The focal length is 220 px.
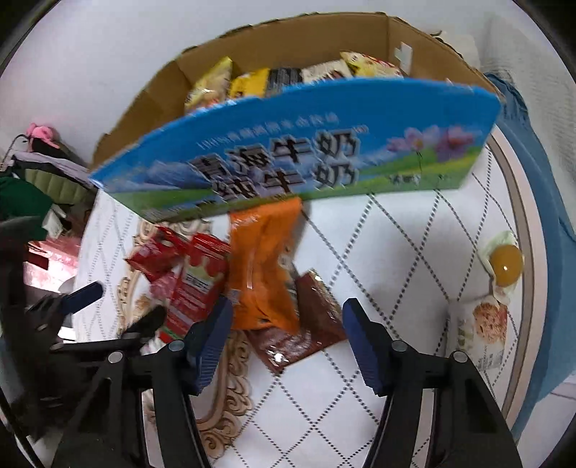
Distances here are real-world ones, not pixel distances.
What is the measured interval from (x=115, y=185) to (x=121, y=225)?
0.166 meters

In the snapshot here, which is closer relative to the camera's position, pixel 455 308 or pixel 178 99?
pixel 455 308

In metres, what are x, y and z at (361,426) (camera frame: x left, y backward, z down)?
(-0.063, -0.133, 0.155)

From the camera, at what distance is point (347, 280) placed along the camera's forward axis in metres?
0.167

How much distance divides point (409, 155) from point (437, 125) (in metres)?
0.033

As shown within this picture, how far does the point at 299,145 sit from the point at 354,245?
90 millimetres

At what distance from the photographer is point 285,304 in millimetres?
161

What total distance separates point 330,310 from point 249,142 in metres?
0.132

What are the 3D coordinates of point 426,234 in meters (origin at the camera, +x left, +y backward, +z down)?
(-0.116, -0.159, -0.008)

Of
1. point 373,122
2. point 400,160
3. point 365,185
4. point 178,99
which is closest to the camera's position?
point 373,122

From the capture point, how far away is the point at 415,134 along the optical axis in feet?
0.351

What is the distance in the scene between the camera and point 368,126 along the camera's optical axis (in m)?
0.107

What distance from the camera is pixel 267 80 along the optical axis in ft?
0.735

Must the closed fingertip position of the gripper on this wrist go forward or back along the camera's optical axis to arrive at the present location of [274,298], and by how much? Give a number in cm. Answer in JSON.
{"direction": "forward", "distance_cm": 2.9}

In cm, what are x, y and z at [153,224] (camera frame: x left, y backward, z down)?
(15.7, -22.6, -2.3)

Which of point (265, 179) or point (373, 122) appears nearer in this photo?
point (373, 122)

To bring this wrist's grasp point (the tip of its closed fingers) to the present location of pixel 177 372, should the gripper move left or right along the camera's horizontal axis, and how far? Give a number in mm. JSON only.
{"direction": "left", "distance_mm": 37}

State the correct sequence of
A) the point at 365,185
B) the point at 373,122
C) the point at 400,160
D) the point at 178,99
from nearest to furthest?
the point at 373,122 < the point at 400,160 < the point at 365,185 < the point at 178,99

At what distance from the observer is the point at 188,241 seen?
0.709 ft

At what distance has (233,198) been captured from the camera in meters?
0.182

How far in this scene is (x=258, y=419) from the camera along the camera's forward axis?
0.155 m

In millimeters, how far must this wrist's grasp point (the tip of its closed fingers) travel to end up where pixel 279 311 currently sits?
31

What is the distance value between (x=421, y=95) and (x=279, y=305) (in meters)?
0.163

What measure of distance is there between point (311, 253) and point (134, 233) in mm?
242

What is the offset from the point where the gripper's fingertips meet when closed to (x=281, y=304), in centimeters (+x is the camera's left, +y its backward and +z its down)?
(0.6, -3.0, 0.8)

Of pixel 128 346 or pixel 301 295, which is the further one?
pixel 301 295

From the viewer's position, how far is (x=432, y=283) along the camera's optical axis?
14.8cm
